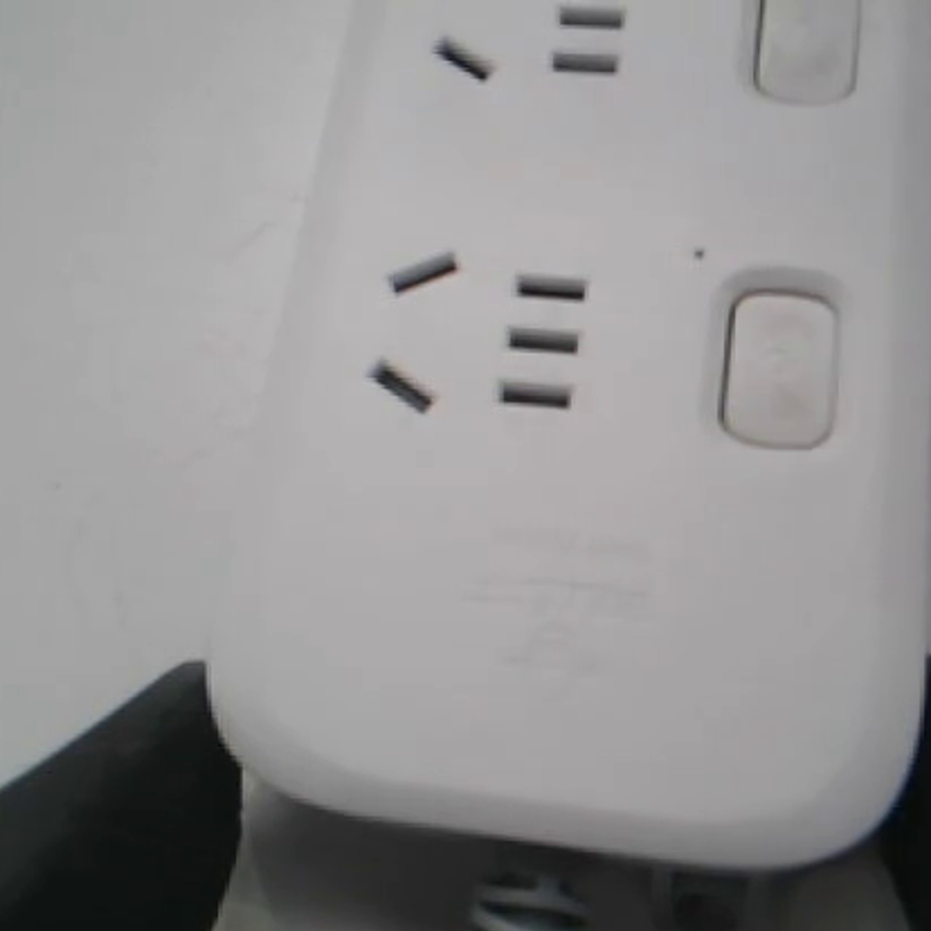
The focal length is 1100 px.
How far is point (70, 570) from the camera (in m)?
0.142
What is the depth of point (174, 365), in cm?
15.1
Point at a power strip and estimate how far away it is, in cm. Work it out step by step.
Pixel: (576, 585)
Opposite edges: (263, 414), (926, 437)
Size in pixels = √((926 − 263)² + (437 − 414)²) = 663 px
Real size ≈ 6.3 cm
Depth = focal length × real size / size in pixels = 1100 × 6.3 / 663 = 10.5 cm
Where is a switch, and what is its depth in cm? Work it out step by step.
Pixel: (781, 369)
Opposite edges: (726, 364), (838, 376)
Size in pixels = √((838 − 726)² + (376 − 364)²) = 113 px
Real size ≈ 1.1 cm
Depth = focal length × real size / size in pixels = 1100 × 1.1 / 113 = 10.7 cm
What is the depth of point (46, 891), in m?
0.072
